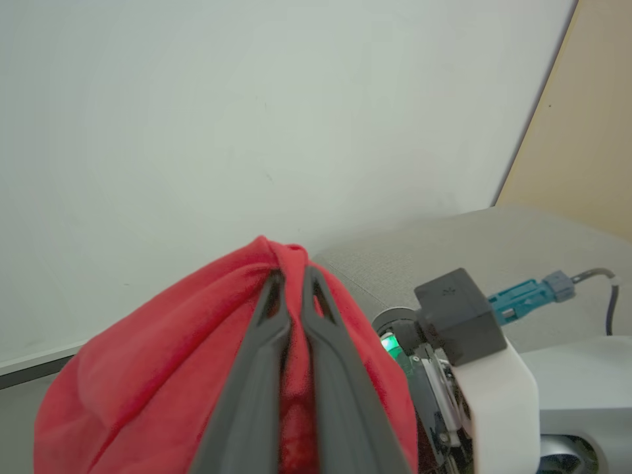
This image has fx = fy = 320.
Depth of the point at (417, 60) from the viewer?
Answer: About 96.7 cm.
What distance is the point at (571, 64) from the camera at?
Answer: Somewhere near 112.4 cm.
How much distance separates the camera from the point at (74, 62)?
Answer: Around 48.6 cm.
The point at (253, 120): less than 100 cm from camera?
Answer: Yes
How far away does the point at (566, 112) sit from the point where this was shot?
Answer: Roughly 115.2 cm.
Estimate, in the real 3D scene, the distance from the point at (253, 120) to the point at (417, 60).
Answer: They're about 55.1 cm apart.
